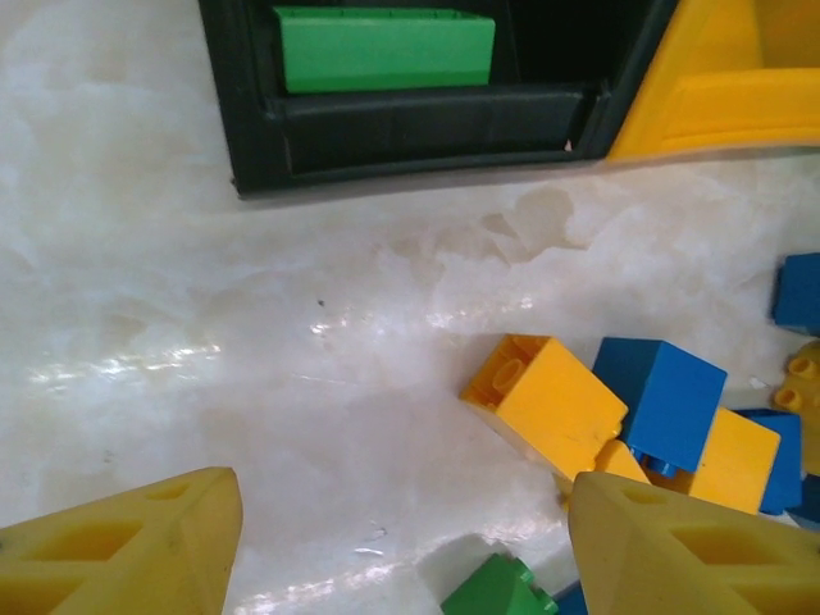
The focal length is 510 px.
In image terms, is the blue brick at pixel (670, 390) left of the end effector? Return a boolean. False
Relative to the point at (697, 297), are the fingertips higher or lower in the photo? Lower.
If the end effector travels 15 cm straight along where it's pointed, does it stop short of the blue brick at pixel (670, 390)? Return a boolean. False
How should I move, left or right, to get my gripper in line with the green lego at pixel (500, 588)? Right.
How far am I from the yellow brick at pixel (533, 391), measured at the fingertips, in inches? 3.1 in.
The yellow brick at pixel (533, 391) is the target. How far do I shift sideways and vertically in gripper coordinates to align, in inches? 1.6 in right / 0.8 in down.
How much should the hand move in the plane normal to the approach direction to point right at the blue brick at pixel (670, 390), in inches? 3.6 in right / 1.1 in down.
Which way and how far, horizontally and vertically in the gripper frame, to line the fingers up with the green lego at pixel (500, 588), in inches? 1.3 in right / 3.6 in down.
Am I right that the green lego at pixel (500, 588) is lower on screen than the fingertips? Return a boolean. True.
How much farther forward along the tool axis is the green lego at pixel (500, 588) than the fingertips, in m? 0.046 m.
